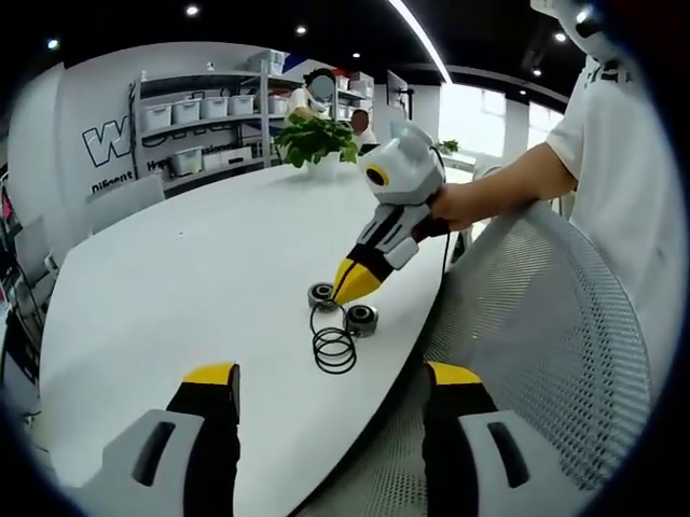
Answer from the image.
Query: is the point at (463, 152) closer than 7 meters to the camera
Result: Yes
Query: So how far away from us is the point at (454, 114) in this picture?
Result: 4.22 meters
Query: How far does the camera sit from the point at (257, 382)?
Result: 0.20 meters
